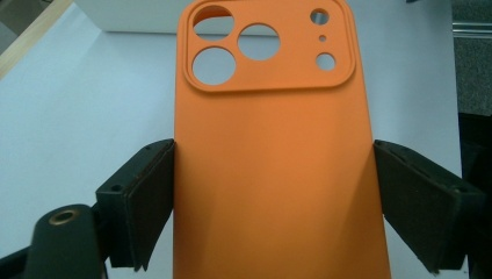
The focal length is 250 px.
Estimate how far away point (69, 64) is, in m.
0.31
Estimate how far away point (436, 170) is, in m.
0.07
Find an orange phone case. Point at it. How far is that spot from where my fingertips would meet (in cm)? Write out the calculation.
Where the fingertips would meet: pixel (269, 153), depth ≈ 11.2 cm
Orange phone case: pixel (279, 216), depth ≈ 7.8 cm
Ahead = object depth - fingertip depth = 7.8 - 11.2 = -3.4 cm
Right of the fingertips ≈ 0.0 cm
Down from the fingertips ≈ 1.7 cm
Straight-line distance = sqrt(ahead^2 + right^2 + down^2) = sqrt((-3.4)^2 + 0.0^2 + 1.7^2) = 3.8 cm
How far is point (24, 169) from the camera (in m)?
0.24
